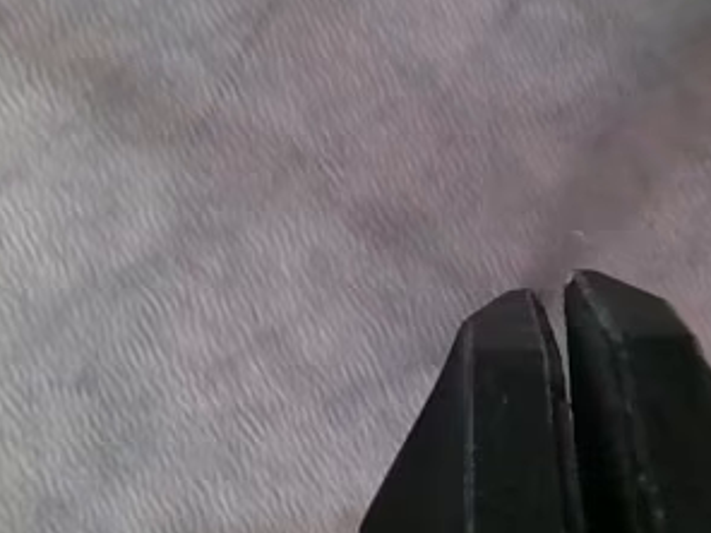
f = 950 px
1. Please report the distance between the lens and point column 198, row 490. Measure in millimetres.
Approximately 106 mm
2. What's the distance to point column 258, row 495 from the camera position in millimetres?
Approximately 106 mm
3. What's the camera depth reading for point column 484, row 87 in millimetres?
Approximately 110 mm
